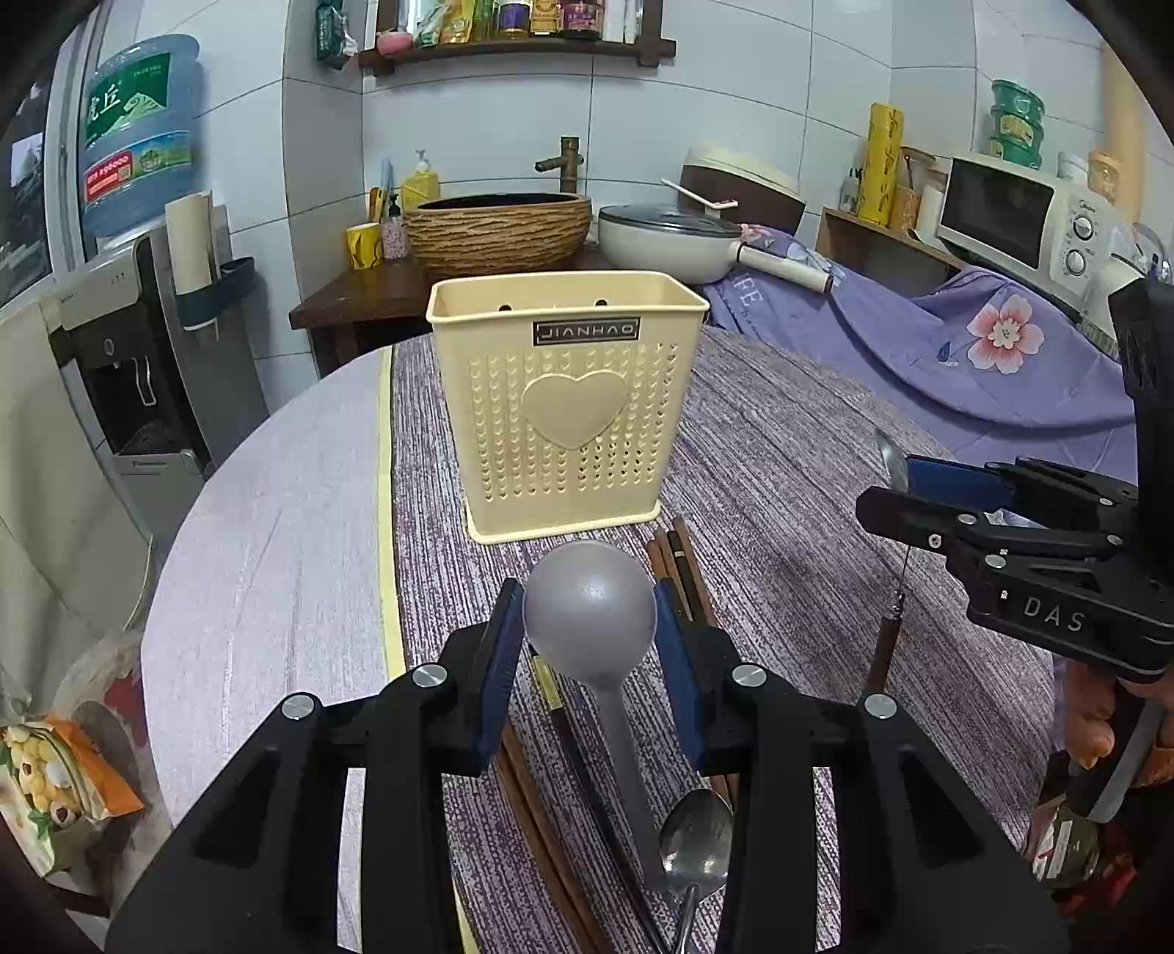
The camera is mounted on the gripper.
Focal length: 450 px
Could a parallel gripper set to 9 in close around the holder?
A: Yes
B: No
Answer:
A: Yes
Pick the farther one: the holder or the desk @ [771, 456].
A: the holder
B: the desk
Answer:
B: the desk
